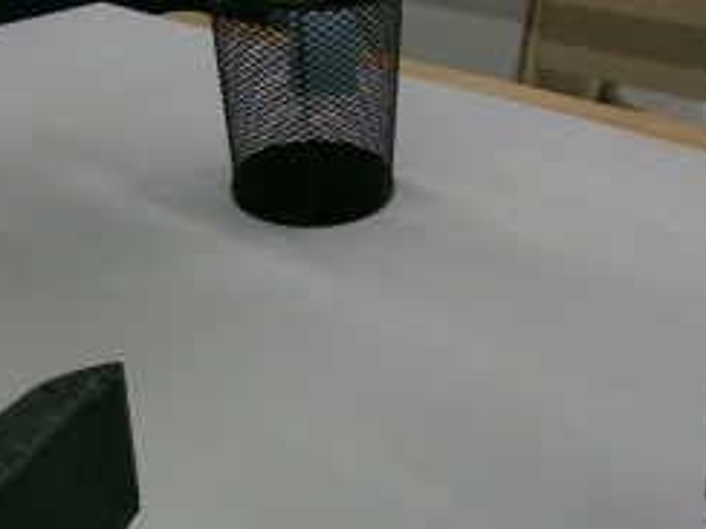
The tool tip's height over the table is 7.3 cm.
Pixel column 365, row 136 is 3.9 cm above the table.
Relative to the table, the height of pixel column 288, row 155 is 3.4 cm.
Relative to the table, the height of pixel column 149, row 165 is 0.0 cm.
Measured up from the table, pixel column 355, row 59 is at 7.3 cm.
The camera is 15.2 cm above the table.
